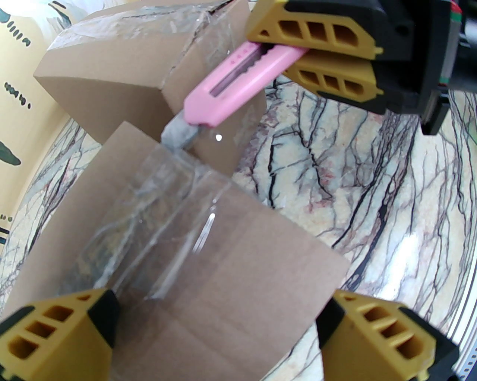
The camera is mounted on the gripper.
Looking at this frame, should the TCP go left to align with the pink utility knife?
No
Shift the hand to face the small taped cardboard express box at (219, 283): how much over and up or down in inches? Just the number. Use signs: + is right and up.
(+0.2, +0.5)
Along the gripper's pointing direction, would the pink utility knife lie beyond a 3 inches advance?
No
